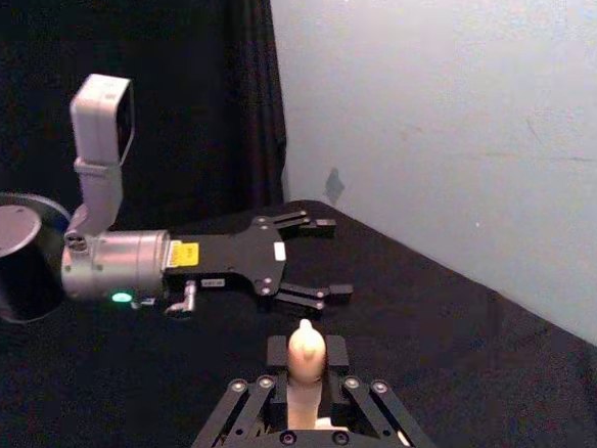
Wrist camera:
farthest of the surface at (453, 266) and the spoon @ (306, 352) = surface at (453, 266)
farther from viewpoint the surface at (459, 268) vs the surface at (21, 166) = surface at (21, 166)
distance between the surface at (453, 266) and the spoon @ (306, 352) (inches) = 18
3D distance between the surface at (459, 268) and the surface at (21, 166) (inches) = 32
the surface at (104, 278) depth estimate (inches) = 12
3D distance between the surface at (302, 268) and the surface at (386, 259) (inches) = 5
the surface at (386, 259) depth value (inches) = 23
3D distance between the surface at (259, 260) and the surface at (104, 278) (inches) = 5
